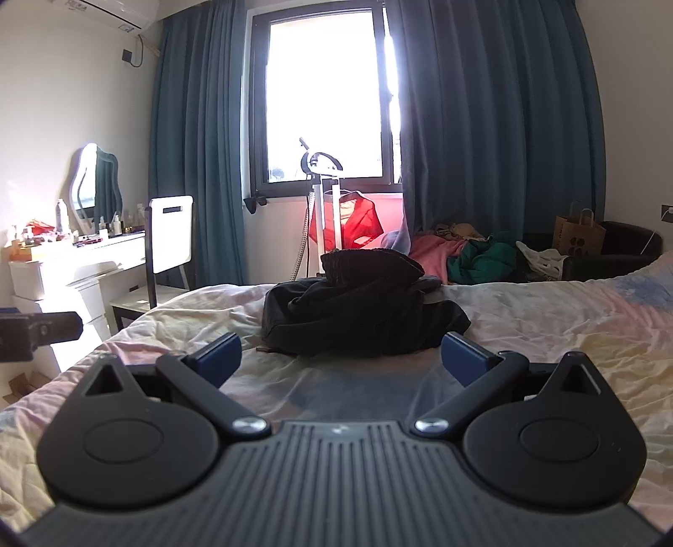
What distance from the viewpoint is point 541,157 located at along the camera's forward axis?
1580 mm

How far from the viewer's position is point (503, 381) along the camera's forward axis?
0.233 ft

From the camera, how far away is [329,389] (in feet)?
1.406

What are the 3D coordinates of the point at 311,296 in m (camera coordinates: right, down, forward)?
(-0.051, 0.057, 0.522)

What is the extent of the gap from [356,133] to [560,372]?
2.036 m

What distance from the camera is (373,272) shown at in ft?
1.772

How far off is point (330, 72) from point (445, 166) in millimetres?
1006

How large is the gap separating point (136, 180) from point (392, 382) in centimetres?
214.9

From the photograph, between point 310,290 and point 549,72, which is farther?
point 549,72

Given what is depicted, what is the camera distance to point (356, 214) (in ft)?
4.959

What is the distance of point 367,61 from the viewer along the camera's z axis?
178.0cm

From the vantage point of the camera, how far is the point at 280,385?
1.435 feet

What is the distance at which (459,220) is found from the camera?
1722mm

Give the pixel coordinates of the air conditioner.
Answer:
(113,13)

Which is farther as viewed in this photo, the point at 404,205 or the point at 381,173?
the point at 381,173

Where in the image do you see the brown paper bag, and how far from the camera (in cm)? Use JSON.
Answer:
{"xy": [578, 235], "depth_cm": 140.2}

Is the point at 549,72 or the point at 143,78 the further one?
the point at 143,78

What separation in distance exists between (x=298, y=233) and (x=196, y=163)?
85.9cm

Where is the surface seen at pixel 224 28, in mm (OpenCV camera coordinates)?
(-829, -1639, 1635)
